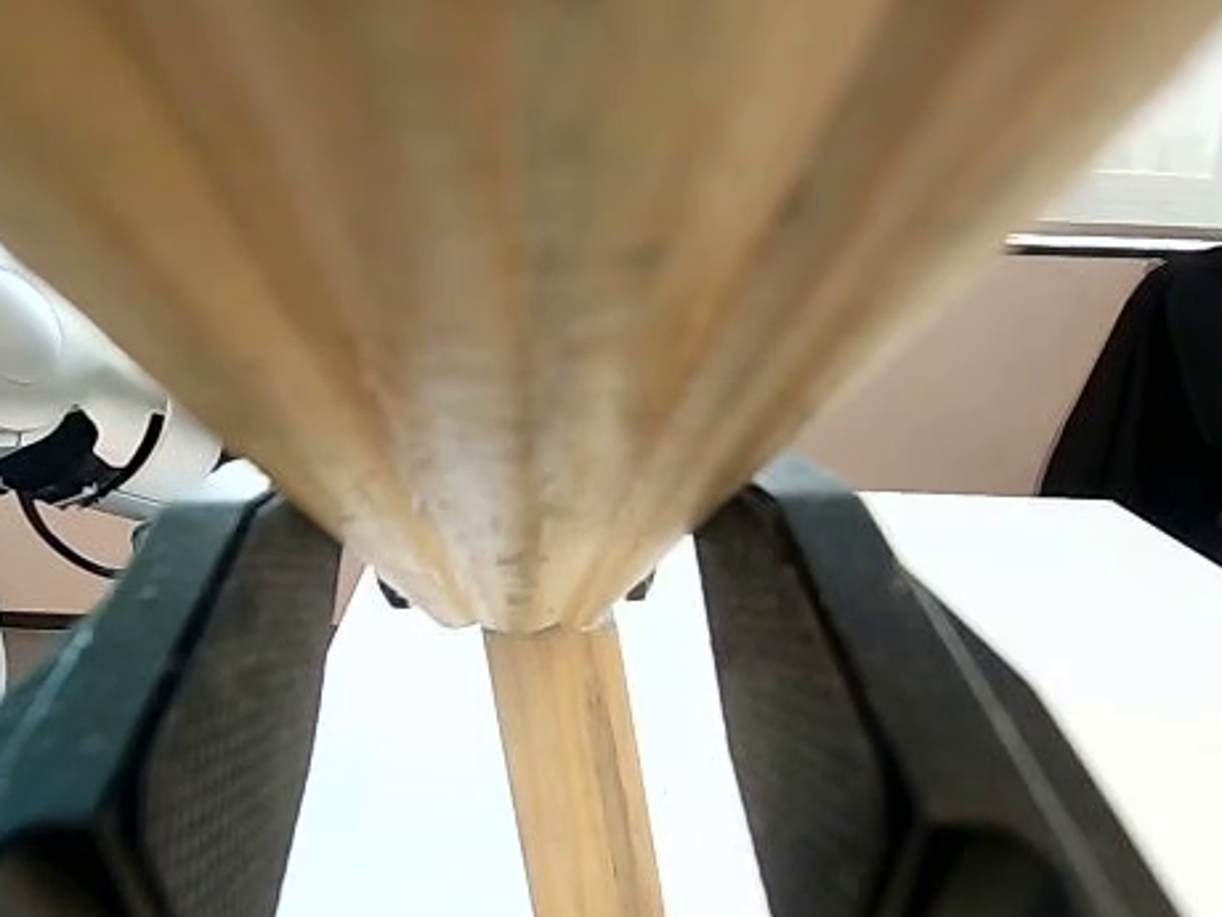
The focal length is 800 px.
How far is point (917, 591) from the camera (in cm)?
6.5
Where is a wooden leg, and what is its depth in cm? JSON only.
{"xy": [569, 740], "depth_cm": 12.2}
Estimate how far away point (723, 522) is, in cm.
8.4
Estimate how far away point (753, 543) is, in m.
0.076
